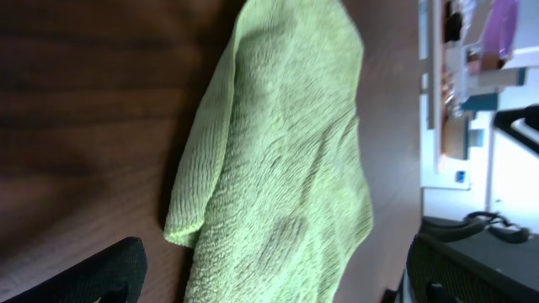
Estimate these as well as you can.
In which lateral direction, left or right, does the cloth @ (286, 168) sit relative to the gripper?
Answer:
Right, judging by the image.
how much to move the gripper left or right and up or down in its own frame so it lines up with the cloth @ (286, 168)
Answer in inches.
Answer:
Move 0.5 inches right and 1.4 inches down.
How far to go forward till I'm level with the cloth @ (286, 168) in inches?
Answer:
About 4.7 inches.
